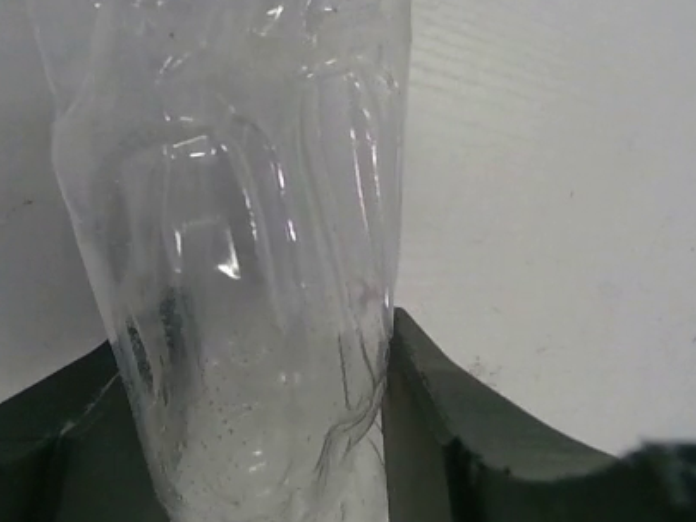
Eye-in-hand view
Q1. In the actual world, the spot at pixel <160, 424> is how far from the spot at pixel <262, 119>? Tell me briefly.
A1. About 6.0 centimetres.

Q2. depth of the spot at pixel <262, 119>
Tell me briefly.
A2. Roughly 13.2 centimetres from the viewpoint.

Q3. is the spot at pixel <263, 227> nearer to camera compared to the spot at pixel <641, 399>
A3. Yes

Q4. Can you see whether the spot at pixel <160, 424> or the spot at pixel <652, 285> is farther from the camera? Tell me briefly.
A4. I'd go with the spot at pixel <652, 285>.

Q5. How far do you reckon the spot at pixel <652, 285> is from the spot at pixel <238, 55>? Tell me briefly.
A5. They're about 18.0 centimetres apart.

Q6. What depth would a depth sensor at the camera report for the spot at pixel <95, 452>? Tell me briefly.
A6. Roughly 8.1 centimetres.

